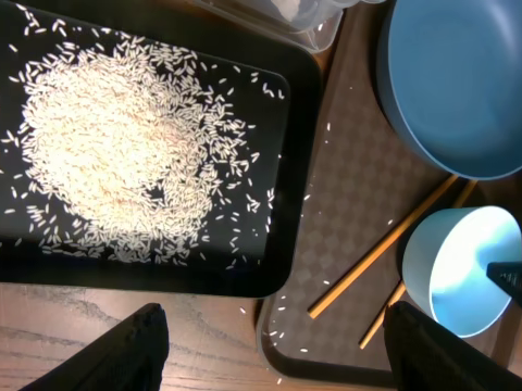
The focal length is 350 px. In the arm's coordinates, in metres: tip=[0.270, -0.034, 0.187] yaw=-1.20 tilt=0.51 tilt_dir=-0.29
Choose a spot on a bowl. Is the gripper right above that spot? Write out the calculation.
Bowl: pixel (464, 238)
Going straight down, the gripper lands at: (191, 224)
Gap right in the image ≈ 0.260 m
Gap up in the image ≈ -0.018 m
Image right, in the arm's axes = (cos(yaw), sin(yaw)) = (cos(-1.20), sin(-1.20)) = (0.362, -0.932)
Image up, in the arm's axes = (-sin(yaw), cos(yaw)) = (0.932, 0.362)
Move = gap right × image right + gap up × image up = 0.260 × (0.362, -0.932) + (-0.018) × (0.932, 0.362) = (0.077, -0.249) m
New position = tip + move = (0.270, -0.034) + (0.077, -0.249) = (0.347, -0.283) m
Length of the move = √(0.077² + (-0.249)²) = 0.261 m
Lined up (within 0.02 m)? 0.261 ≥ 0.02, so no
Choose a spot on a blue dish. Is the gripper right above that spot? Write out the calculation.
Blue dish: pixel (474, 58)
Going straight down, the gripper lands at: (191, 224)
Gap right in the image ≈ 0.274 m
Gap up in the image ≈ 0.159 m
Image right, in the arm's axes = (cos(yaw), sin(yaw)) = (cos(-1.20), sin(-1.20)) = (0.362, -0.932)
Image up, in the arm's axes = (-sin(yaw), cos(yaw)) = (0.932, 0.362)
Move = gap right × image right + gap up × image up = 0.274 × (0.362, -0.932) + 0.159 × (0.932, 0.362) = (0.247, -0.198) m
New position = tip + move = (0.270, -0.034) + (0.247, -0.198) = (0.517, -0.232) m
Length of the move = √(0.247² + (-0.198)²) = 0.317 m
Lined up (within 0.02 m)? 0.317 ≥ 0.02, so no
